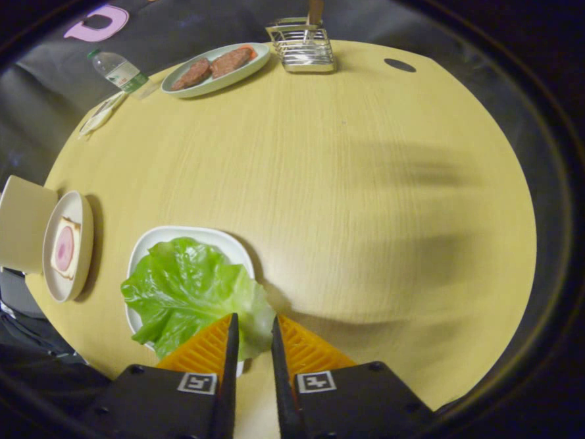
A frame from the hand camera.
distance from camera to the spot at (231, 310)?
14.2 cm
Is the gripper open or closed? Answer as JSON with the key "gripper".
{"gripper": "open"}
What depth would a depth sensor at the camera report for the spot at (354, 194)?
18.6 cm
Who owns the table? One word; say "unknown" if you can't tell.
Unknown
what is the distance from camera to the white tray at (160, 237) minus the distance to the green lettuce leaf at (186, 292)
3.1 cm
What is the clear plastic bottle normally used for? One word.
Drinking
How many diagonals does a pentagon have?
A pentagon has five diagonals.
depth from camera for the wooden table at (358, 186)
18.8 cm
